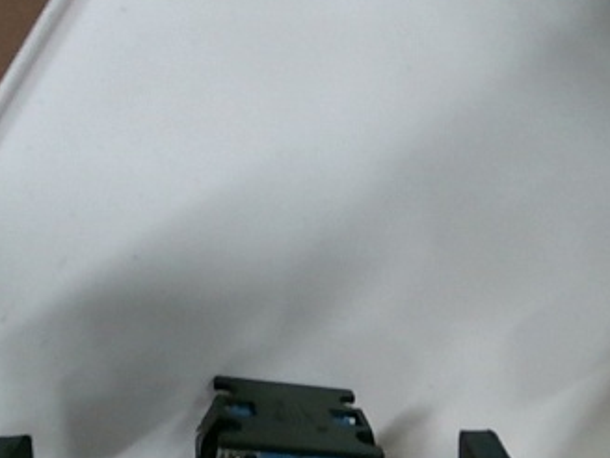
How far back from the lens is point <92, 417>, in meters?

0.168

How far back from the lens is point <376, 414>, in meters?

0.175

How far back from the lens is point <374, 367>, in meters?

0.172

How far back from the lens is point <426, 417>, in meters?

0.177

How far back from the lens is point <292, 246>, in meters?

0.161

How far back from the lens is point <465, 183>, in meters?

0.161

